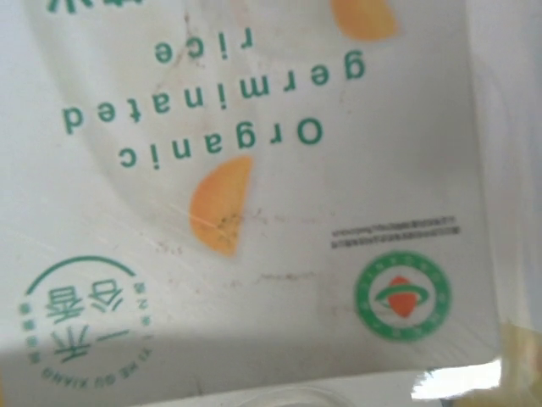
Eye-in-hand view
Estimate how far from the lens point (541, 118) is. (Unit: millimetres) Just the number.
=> 177
